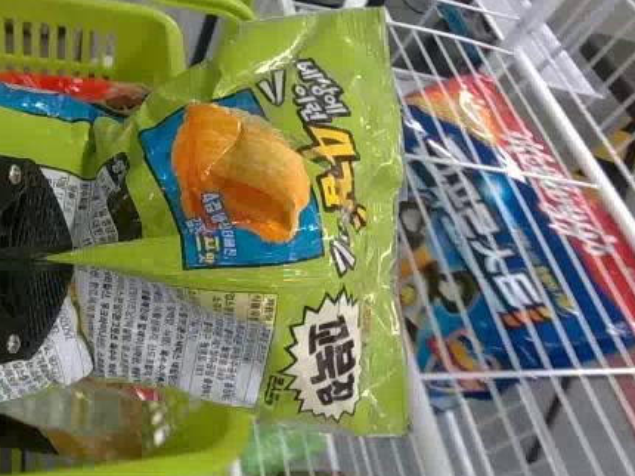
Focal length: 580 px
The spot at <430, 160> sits 49.2 cm from the camera.
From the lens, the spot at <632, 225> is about 47.0 cm away.
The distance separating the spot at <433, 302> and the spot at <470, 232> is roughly 6.3 cm.
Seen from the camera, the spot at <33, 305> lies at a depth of 15.3 cm.
